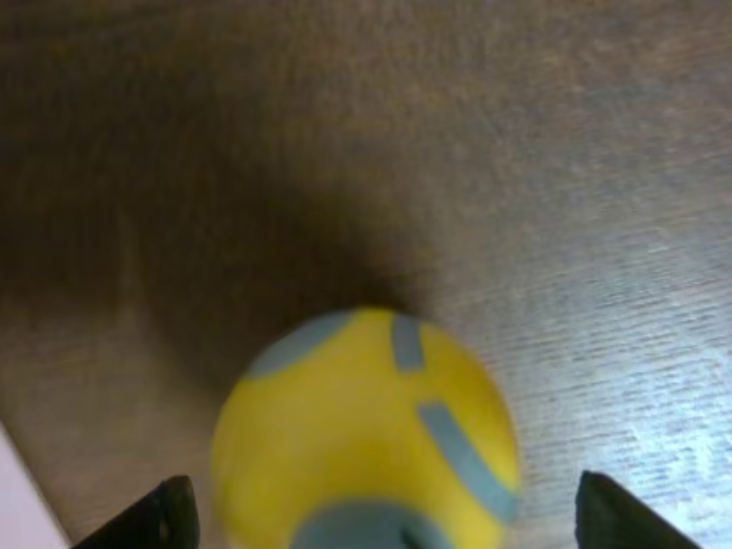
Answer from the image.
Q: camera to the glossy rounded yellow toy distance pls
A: 7.9 cm
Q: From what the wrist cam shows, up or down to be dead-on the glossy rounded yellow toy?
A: up
